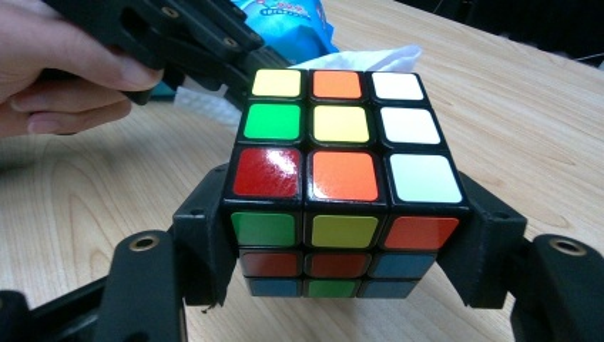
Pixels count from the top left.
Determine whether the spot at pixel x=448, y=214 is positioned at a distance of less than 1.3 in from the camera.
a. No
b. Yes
a
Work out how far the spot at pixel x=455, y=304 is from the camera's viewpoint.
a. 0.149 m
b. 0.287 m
a
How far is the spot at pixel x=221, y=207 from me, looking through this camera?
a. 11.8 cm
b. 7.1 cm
b
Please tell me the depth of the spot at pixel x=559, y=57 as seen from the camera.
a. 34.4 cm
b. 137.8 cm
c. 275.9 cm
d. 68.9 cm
a
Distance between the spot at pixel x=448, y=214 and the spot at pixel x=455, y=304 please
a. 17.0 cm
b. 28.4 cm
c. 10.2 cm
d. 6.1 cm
c
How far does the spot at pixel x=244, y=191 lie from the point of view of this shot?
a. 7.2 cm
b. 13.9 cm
a
